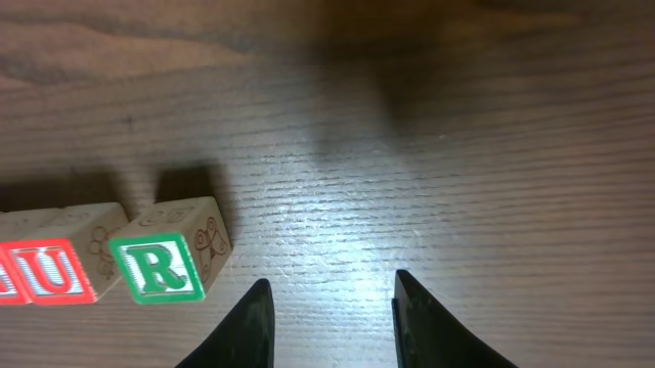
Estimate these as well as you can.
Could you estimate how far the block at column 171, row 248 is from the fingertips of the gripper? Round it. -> 6 cm
